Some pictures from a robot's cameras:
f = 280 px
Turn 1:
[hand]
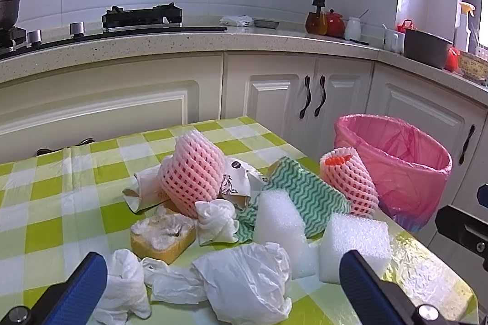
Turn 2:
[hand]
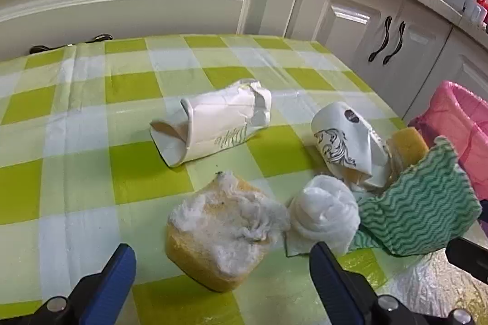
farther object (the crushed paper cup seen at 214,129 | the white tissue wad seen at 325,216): crushed paper cup
